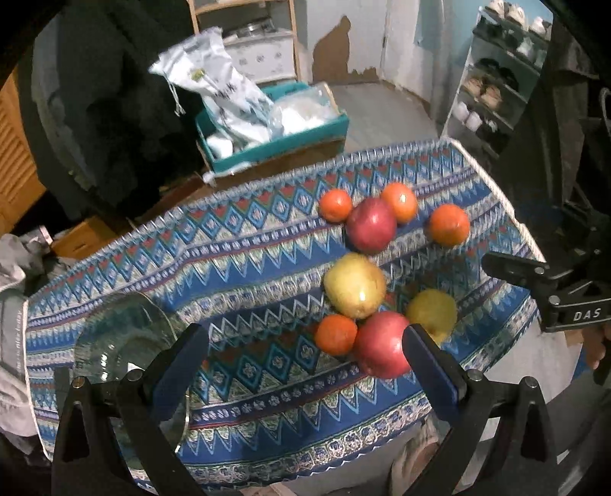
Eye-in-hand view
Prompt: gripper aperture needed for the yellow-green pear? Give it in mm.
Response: 69

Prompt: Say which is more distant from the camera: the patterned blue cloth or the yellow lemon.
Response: patterned blue cloth

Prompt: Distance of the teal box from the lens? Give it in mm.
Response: 460

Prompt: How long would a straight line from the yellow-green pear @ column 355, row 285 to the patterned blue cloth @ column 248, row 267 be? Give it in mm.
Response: 141

